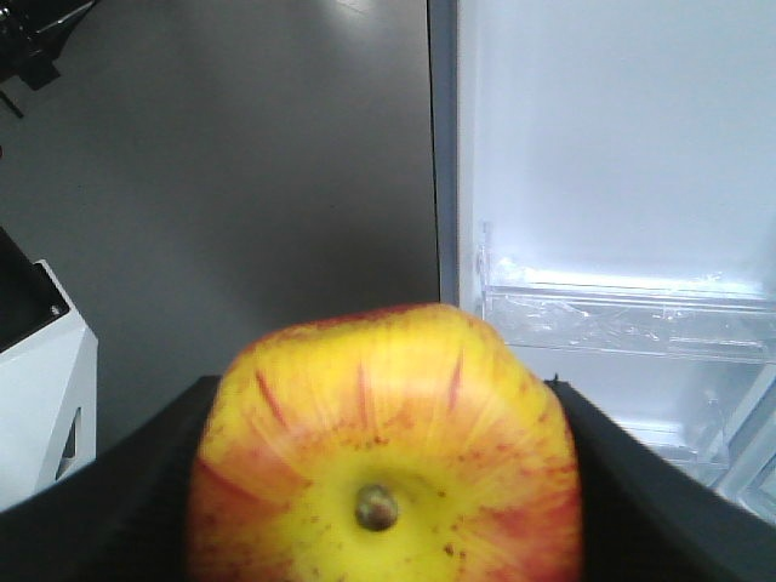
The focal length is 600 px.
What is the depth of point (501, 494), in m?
0.09
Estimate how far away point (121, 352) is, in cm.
149.6
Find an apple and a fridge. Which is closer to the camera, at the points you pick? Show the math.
Apple: pixel (381, 445), depth ≈ 8.8 cm
Fridge: pixel (604, 130), depth ≈ 45.6 cm
Compare the depths: 8.8 < 45.6
Closer: apple
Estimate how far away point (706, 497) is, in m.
0.08
